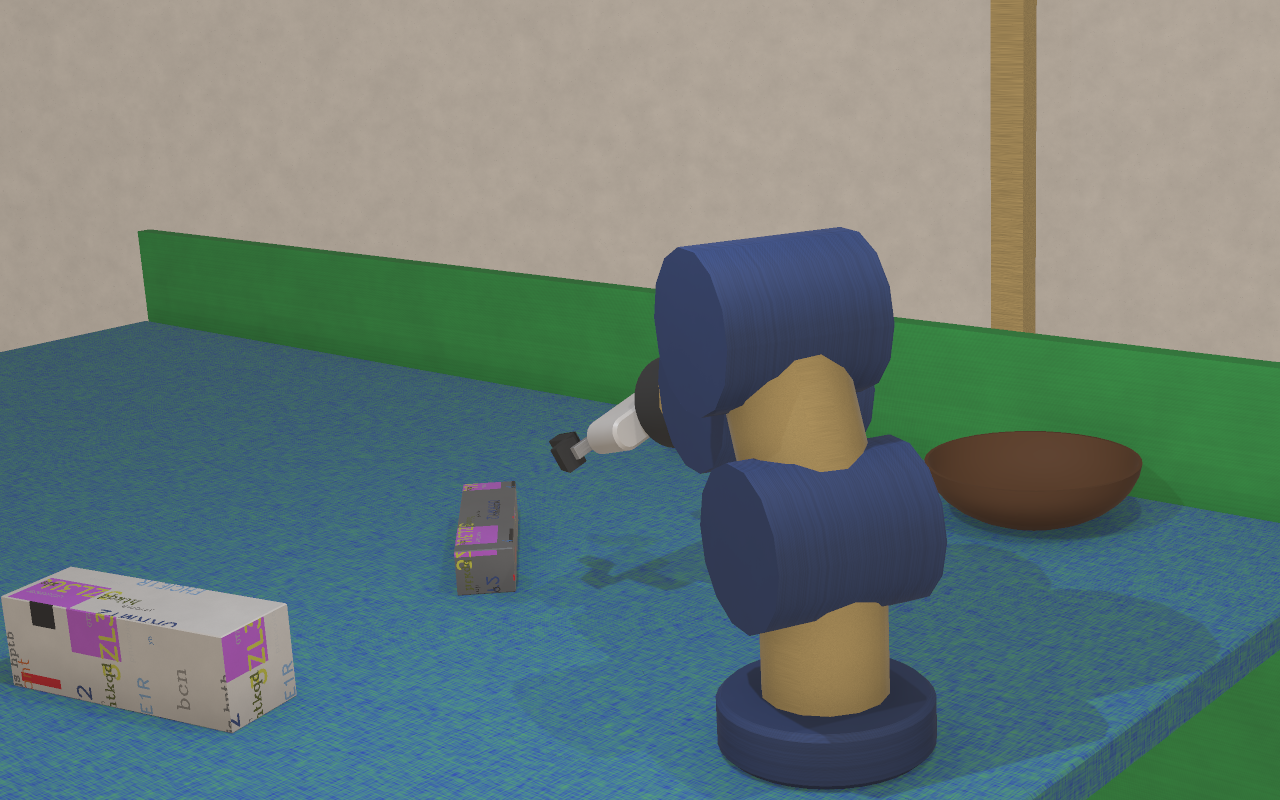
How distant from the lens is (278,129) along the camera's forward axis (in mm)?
4092

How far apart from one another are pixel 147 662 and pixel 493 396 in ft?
2.792

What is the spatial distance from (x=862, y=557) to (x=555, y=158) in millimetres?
3026

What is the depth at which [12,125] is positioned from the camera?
4242 millimetres

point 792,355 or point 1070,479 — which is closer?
point 792,355

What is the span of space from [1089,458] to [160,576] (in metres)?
0.792

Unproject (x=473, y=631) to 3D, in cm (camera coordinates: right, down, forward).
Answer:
(-12.2, 17.0, 130.8)

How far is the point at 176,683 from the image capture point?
1.169 meters

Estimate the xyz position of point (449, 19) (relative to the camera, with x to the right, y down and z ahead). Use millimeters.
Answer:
(-421, -842, 3935)

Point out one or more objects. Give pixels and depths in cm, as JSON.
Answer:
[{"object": "box", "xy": [487, 539], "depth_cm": 139.7}]

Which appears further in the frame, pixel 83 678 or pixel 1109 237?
pixel 1109 237

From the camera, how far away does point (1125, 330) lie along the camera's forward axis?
3.775 metres

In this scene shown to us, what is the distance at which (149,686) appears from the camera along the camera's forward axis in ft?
3.881

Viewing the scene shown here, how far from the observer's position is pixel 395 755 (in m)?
1.112

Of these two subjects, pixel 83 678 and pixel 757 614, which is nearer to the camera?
pixel 757 614

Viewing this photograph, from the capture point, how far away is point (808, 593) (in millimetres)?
1013

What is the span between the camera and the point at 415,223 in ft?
13.370

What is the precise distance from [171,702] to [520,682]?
0.231m
